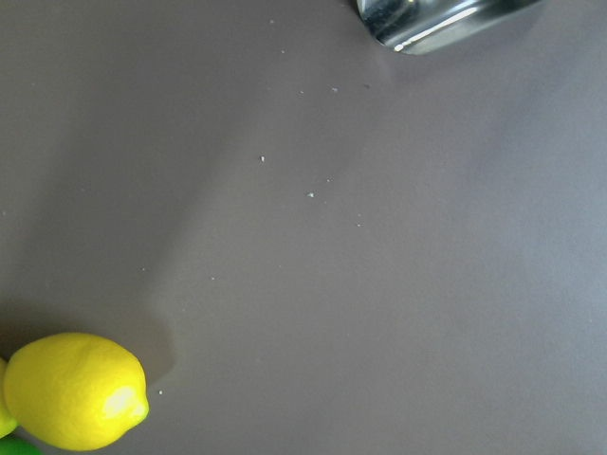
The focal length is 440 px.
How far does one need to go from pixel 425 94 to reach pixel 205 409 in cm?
26.8

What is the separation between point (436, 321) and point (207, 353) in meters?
0.16

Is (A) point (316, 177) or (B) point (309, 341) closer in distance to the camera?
(A) point (316, 177)

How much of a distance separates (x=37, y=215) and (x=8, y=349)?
10.0 cm

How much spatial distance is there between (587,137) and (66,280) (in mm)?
360

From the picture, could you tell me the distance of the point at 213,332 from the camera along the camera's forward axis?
308mm

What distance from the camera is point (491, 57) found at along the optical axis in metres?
0.28

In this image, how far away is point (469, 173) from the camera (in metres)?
0.29

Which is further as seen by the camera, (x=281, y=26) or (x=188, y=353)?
(x=188, y=353)

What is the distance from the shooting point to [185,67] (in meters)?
0.27

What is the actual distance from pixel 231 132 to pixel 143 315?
0.458 ft

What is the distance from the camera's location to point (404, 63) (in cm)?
27.5

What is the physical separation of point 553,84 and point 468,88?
0.06 m

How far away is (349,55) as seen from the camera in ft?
0.90

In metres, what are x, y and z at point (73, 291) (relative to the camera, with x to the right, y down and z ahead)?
(-0.157, 0.044, 0.298)

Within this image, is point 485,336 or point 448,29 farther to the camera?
point 485,336

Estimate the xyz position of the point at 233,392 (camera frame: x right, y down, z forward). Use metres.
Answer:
(-0.051, 0.121, 0.318)

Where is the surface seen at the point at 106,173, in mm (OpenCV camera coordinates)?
(-128, -34, 283)

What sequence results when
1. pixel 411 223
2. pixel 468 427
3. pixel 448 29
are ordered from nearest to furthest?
pixel 448 29 < pixel 411 223 < pixel 468 427

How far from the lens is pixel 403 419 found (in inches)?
12.87

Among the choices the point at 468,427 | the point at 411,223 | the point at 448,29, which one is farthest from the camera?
the point at 468,427

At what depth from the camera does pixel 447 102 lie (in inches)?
11.06

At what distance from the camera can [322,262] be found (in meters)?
0.30
